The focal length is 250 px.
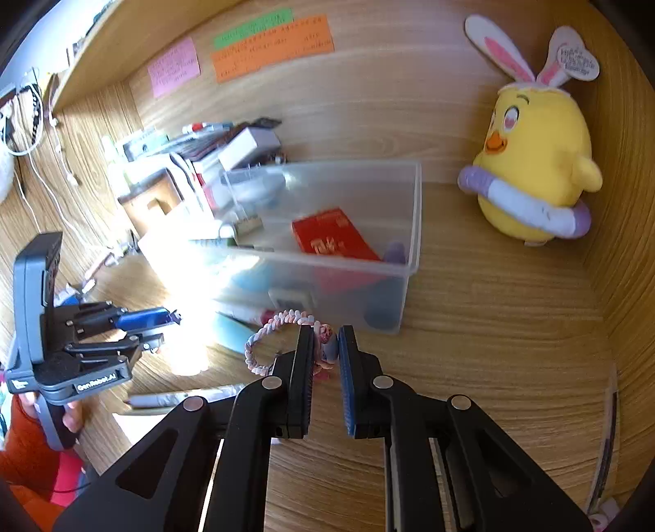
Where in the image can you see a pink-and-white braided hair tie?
(269, 329)

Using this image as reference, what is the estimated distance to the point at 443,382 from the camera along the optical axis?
0.146m

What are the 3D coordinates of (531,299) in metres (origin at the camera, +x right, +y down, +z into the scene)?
(0.187, 0.025, 0.169)

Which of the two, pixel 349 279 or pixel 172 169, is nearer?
pixel 349 279

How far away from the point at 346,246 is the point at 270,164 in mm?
207

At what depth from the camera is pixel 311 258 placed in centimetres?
14.8

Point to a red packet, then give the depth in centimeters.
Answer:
(334, 235), 23.8 centimeters

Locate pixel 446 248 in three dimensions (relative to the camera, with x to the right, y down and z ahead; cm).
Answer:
(12.7, -2.4, 23.7)

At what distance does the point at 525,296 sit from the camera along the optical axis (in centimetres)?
17.4

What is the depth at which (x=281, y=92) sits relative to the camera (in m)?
0.313

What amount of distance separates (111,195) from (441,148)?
2.065 ft

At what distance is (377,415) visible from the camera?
0.066 metres

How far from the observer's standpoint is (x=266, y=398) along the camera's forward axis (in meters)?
0.067

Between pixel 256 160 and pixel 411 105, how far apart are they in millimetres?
245

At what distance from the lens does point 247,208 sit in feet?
1.140

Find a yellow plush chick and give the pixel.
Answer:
(536, 163)

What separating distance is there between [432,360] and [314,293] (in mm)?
97

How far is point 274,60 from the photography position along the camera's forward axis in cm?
27.5

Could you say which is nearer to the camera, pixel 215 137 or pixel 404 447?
pixel 404 447

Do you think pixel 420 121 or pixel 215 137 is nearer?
pixel 420 121
